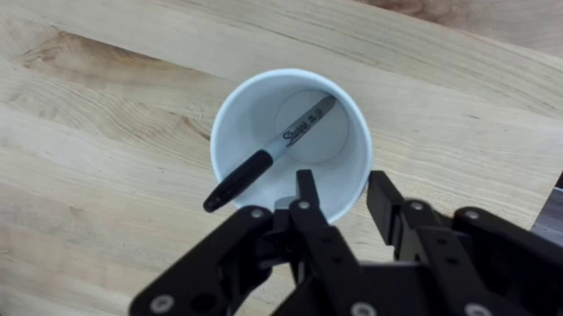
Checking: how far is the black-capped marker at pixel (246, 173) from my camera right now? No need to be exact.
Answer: Maybe 17 cm.
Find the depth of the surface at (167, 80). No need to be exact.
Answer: 29 cm or so.
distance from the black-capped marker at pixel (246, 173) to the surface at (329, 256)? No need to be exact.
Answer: Just about 9 cm.
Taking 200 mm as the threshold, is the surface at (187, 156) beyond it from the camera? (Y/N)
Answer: Y
